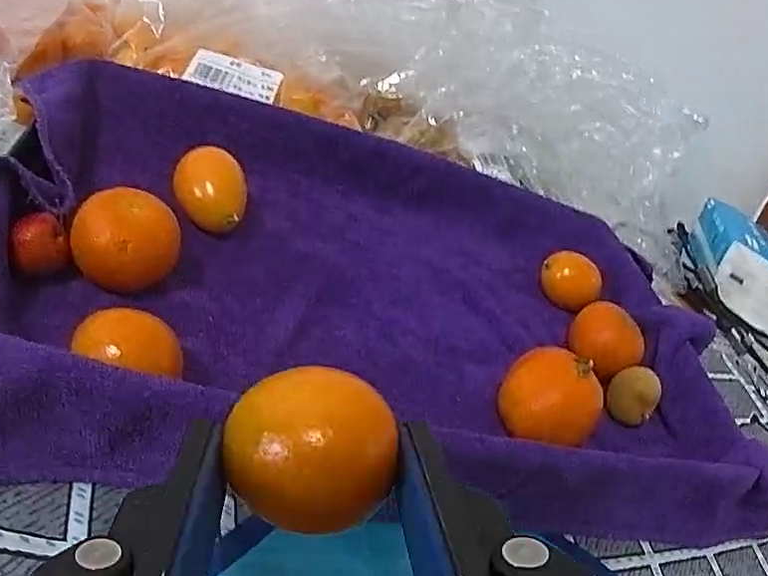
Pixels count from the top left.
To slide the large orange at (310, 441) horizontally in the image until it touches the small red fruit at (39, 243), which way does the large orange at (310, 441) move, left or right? left
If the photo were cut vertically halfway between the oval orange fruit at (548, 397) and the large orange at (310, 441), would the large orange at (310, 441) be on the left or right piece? left
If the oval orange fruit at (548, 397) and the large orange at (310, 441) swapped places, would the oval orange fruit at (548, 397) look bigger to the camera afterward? yes
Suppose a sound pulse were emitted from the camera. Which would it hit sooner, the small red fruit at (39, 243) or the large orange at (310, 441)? the large orange
